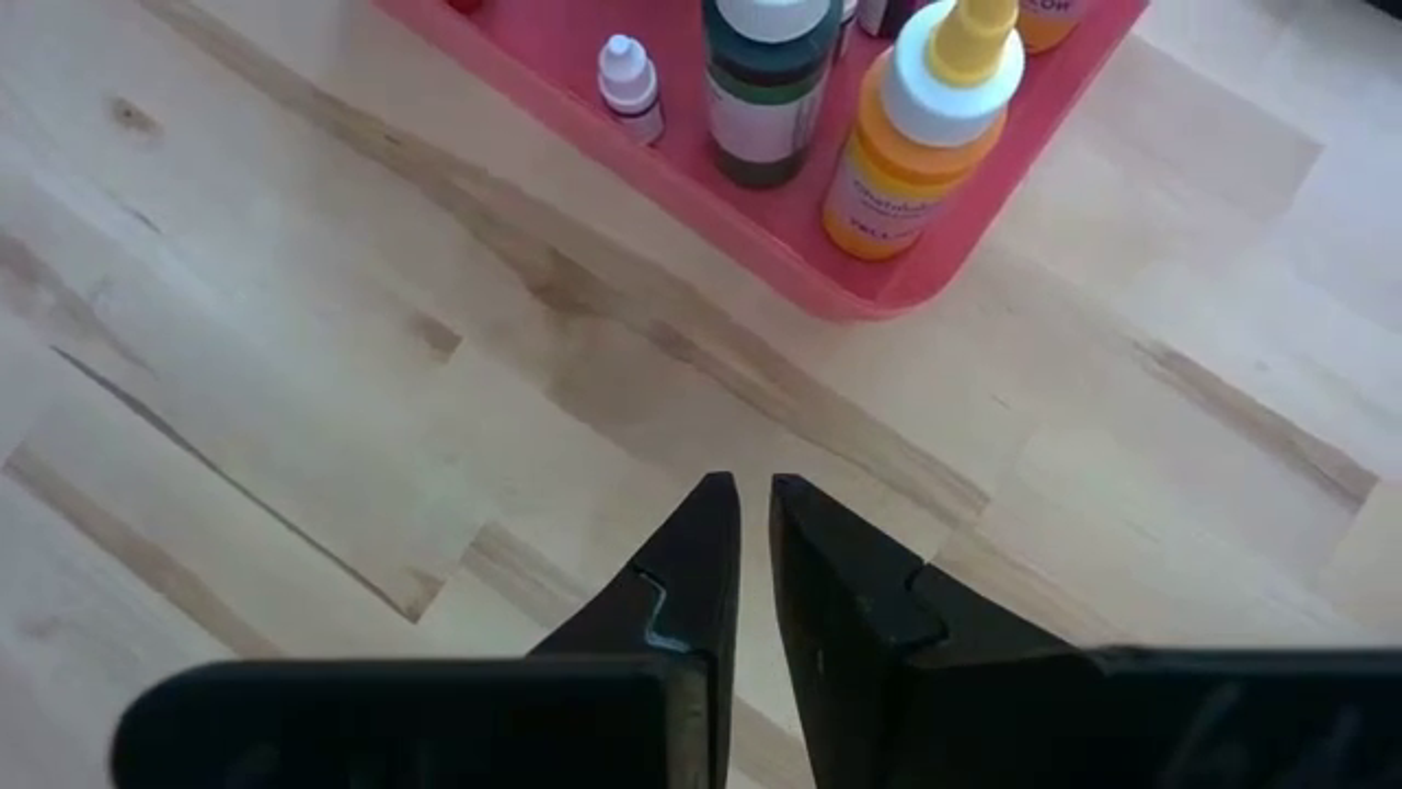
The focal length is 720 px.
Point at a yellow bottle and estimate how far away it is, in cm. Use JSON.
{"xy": [943, 79], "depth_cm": 14.6}
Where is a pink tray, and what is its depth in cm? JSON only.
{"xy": [529, 42], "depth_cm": 25.7}
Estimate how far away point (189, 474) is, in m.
0.25
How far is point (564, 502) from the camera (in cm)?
24.0
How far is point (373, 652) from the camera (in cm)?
23.8
